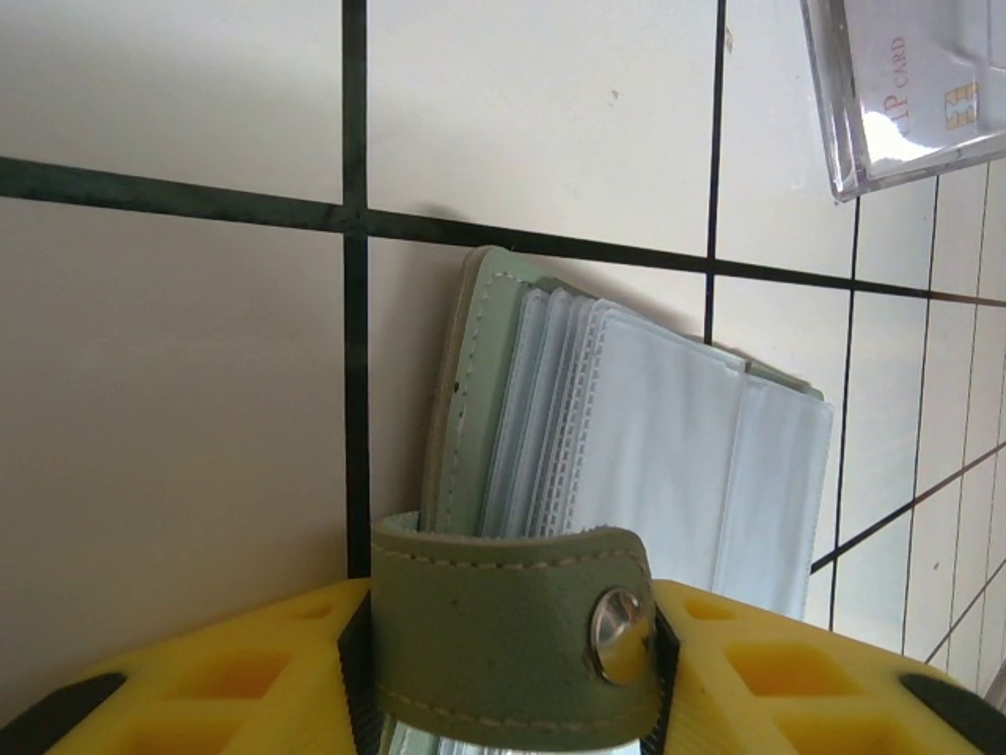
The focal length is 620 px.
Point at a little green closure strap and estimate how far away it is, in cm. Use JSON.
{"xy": [488, 625], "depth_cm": 7.0}
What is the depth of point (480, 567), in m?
0.071
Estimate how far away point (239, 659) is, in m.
0.070
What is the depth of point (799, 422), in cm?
19.1
